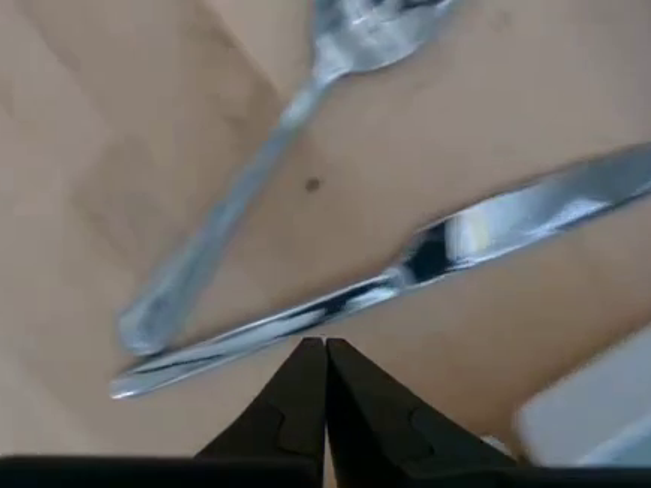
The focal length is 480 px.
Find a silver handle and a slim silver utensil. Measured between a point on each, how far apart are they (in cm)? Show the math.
Silver handle: pixel (168, 368), depth ~ 18.0 cm
Slim silver utensil: pixel (578, 193), depth ~ 15.5 cm
Offset across the image ~ 15.1 cm
Depth offset = 18.0 - 15.5 = 2.5 cm
Distance = sqrt(offset across the image**2 + depth offset**2) = sqrt(15.1**2 + 2.5**2) = 15.3 cm
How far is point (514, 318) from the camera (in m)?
0.169
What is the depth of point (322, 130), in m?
0.153
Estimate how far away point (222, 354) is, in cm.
17.7
